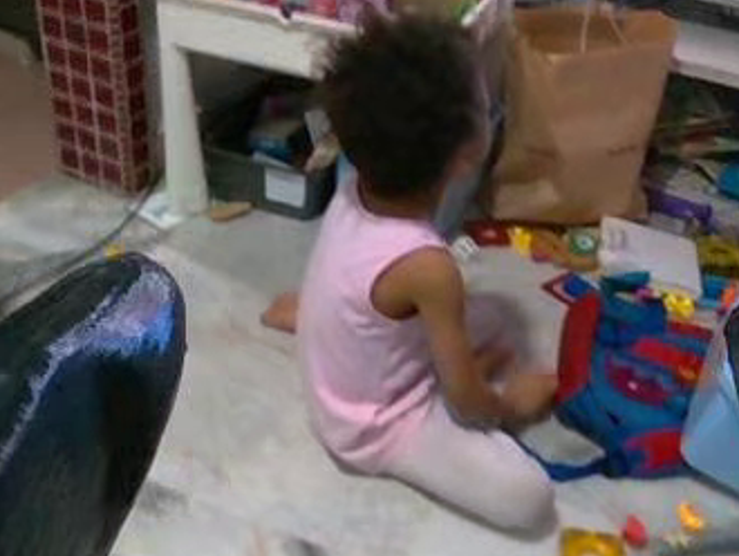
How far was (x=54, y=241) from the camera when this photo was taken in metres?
1.448

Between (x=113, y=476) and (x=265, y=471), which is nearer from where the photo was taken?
(x=113, y=476)

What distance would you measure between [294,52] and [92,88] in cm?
39.4

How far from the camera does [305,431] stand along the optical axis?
1.172m

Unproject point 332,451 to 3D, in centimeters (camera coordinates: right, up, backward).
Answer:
(-4.6, -21.4, -112.2)

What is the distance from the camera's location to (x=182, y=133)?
1.492 meters

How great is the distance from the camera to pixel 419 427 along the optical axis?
1.088 meters

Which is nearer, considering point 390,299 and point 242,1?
point 390,299

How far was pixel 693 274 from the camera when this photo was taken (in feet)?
4.783

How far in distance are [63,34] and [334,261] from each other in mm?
731

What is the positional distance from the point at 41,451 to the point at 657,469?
3.797 feet

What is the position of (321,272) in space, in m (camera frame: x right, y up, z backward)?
(-0.057, 0.007, -1.069)

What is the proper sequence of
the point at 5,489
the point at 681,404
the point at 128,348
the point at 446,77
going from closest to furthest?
the point at 5,489 → the point at 128,348 → the point at 446,77 → the point at 681,404

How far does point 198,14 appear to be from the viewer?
1.359 m

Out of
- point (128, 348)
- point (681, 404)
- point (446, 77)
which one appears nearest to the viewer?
point (128, 348)

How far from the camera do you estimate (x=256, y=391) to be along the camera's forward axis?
4.028 feet

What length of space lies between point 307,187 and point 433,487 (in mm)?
630

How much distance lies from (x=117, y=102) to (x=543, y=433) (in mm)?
865

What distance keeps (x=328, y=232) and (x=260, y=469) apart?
0.303 metres

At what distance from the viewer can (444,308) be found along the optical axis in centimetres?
100.2

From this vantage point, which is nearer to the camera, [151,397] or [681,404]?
[151,397]

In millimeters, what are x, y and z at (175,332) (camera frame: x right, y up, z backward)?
(-21, -6, -99)

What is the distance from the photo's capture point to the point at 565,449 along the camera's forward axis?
1.167 metres
